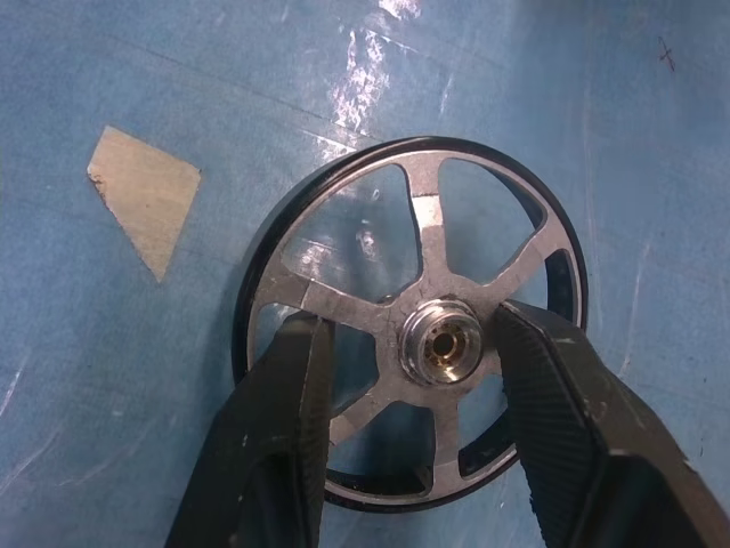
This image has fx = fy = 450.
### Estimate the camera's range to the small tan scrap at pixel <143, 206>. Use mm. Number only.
105

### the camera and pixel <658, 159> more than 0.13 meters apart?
yes

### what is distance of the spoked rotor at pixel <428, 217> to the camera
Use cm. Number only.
9.9

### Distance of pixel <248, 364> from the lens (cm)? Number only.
9.6

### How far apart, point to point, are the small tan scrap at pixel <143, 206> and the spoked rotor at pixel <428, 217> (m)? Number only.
0.066

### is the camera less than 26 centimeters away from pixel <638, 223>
yes

